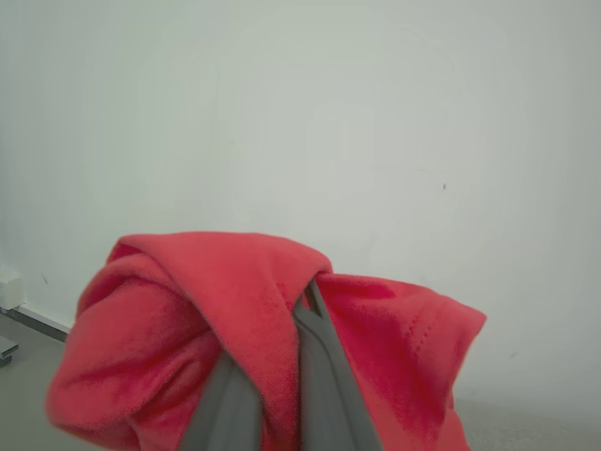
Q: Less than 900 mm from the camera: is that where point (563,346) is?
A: Yes
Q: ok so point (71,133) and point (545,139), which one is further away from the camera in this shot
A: Point (71,133)
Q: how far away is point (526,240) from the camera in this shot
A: 450 mm
